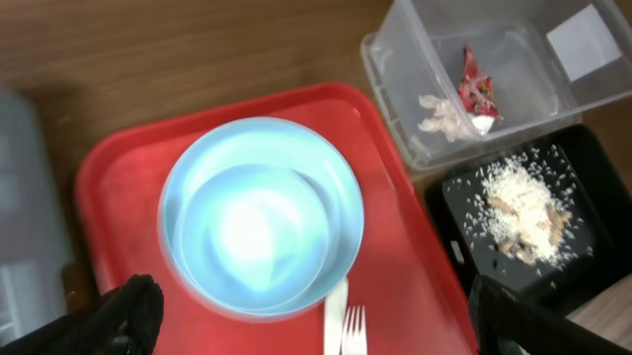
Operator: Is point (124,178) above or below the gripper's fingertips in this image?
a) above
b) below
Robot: a)
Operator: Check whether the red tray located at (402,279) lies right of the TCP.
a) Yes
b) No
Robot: a)
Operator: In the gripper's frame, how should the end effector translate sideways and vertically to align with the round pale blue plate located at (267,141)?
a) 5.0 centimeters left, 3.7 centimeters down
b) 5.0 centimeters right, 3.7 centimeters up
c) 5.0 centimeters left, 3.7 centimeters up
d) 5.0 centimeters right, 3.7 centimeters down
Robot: a)
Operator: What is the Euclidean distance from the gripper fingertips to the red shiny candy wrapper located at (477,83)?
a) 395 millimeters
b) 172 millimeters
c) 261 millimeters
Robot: a)
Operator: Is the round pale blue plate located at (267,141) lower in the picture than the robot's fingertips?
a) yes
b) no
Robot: b)
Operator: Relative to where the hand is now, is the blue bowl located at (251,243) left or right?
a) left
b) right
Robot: a)
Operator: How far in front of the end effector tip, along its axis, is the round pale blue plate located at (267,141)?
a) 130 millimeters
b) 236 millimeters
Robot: b)
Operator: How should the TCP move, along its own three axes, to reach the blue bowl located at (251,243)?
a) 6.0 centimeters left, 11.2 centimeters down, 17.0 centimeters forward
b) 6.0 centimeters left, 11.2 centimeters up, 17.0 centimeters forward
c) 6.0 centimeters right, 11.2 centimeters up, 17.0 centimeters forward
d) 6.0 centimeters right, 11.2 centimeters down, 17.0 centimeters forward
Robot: a)
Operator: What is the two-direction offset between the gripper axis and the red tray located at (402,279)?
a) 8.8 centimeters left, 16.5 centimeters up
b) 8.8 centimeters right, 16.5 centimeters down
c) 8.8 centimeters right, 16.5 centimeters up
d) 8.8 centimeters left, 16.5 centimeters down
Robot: b)
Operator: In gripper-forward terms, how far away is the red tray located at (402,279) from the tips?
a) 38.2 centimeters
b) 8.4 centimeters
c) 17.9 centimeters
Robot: c)
